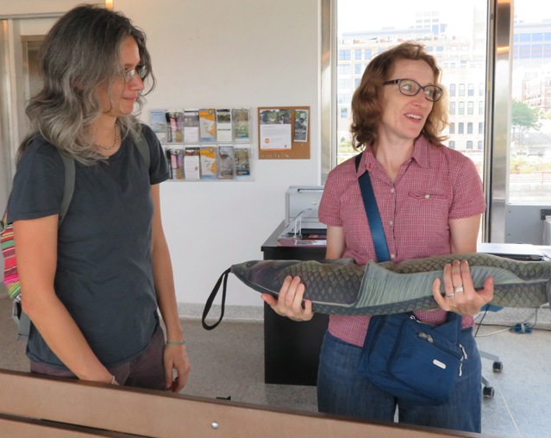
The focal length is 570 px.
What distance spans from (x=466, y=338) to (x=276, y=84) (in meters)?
3.31

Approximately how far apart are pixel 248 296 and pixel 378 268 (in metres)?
3.51

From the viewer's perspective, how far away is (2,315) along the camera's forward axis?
4931 millimetres

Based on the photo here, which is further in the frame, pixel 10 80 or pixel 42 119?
pixel 10 80

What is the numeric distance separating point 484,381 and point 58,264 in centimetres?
269

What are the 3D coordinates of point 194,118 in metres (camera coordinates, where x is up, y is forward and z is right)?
(0.80, 4.58, -0.64)

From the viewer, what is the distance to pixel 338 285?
49.5 inches

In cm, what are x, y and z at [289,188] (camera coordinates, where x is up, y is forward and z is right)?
(22, 416, 10)

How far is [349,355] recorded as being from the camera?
147 centimetres

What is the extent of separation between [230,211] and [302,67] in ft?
4.12

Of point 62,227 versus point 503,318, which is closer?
point 62,227

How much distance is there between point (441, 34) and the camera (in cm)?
453

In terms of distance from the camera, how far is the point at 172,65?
15.0 feet

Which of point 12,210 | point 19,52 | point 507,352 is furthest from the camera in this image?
point 19,52

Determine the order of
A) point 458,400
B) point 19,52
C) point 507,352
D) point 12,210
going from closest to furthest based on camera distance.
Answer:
1. point 12,210
2. point 458,400
3. point 507,352
4. point 19,52

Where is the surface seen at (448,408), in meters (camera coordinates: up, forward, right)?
(-0.47, 1.41, 0.43)

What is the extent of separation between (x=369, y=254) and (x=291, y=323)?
1976 mm

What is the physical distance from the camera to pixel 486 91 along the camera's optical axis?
4.49 m

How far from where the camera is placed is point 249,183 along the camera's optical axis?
456 cm

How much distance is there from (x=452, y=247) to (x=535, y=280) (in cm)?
34

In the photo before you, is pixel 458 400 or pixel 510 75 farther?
pixel 510 75

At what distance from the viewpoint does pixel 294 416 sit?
1057 millimetres

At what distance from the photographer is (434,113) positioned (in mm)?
1604
